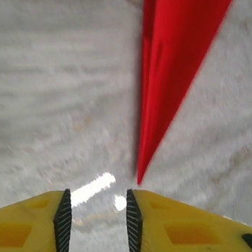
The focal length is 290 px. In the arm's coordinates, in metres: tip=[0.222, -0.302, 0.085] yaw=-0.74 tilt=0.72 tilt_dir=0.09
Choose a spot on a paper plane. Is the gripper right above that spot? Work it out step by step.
Paper plane: pixel (182, 31)
Where the gripper would land: (30, 169)
Gap right in the image ≈ 0.105 m
Gap up in the image ≈ 0.089 m
Image right, in the arm's axes = (cos(yaw), sin(yaw)) = (cos(-0.74), sin(-0.74)) = (0.738, -0.674)
Image up, in the arm's axes = (-sin(yaw), cos(yaw)) = (0.674, 0.738)
Move = gap right × image right + gap up × image up = 0.105 × (0.738, -0.674) + 0.089 × (0.674, 0.738) = (0.137, -0.005) m
New position = tip + move = (0.222, -0.302) + (0.137, -0.005) = (0.359, -0.307) m
Distance to move = √(0.137² + (-0.005)²) = 0.137 m
Lined up (within 0.02 m)? 0.137 ≥ 0.02, so no
